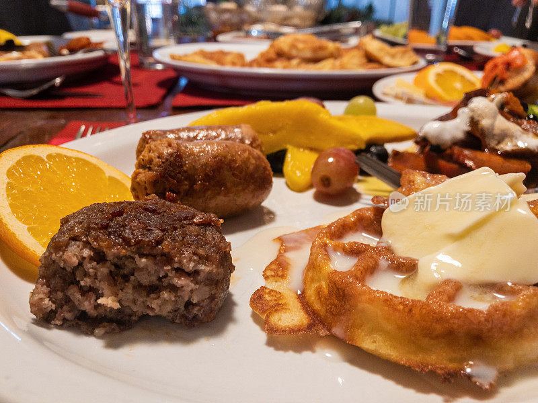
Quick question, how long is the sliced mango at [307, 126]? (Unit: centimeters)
10.7 cm
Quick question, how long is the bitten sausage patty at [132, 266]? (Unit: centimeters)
5.7 cm
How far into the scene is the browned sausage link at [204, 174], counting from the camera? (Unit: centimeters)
22.0 cm
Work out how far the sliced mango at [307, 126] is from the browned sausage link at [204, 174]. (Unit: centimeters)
8.2 cm
